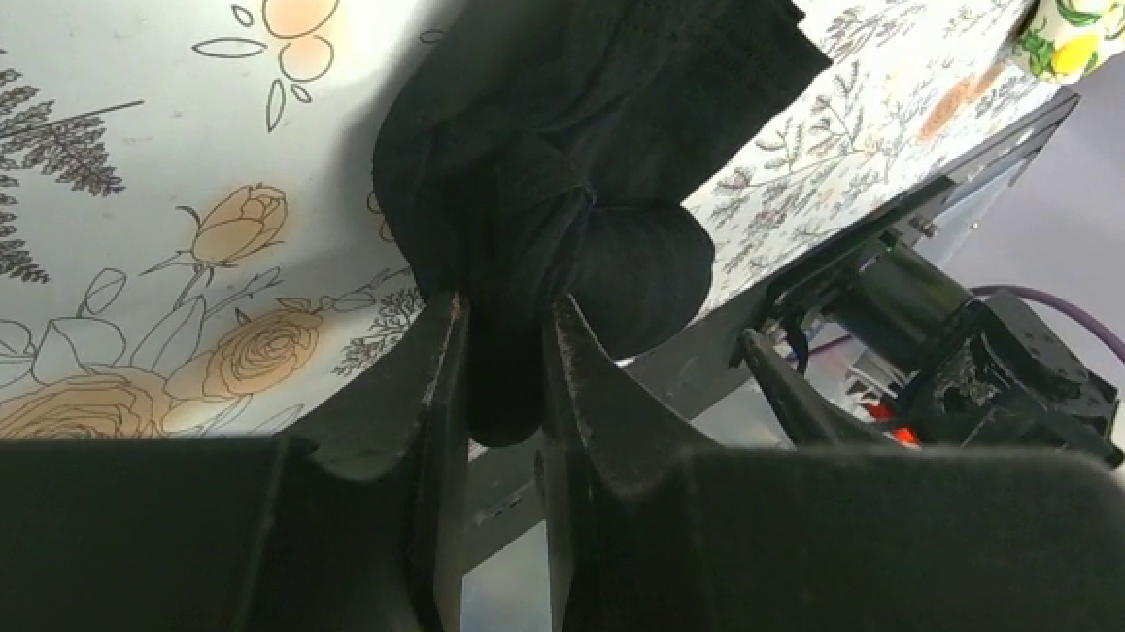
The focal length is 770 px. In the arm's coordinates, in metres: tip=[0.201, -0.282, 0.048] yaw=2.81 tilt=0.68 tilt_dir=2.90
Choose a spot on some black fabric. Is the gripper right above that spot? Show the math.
Black fabric: pixel (628, 41)
Going straight down, the gripper lands at: (409, 207)
Error right in the image ~ 0.035 m
Error up in the image ~ 0.042 m
Image right, in the arm's axes = (cos(yaw), sin(yaw)) = (cos(2.81), sin(2.81)) = (-0.946, 0.326)
Image up, in the arm's axes = (-sin(yaw), cos(yaw)) = (-0.326, -0.946)
Move = error right * image right + error up * image up = 0.035 * (-0.946, 0.326) + 0.042 * (-0.326, -0.946) = (-0.047, -0.028) m
Goal = tip + move = (0.201, -0.282) + (-0.047, -0.028) = (0.154, -0.310) m
Distance to move = sqrt((-0.047)**2 + (-0.028)**2) = 0.055 m
Lined up (within 0.02 m)? 0.055 >= 0.02, so no
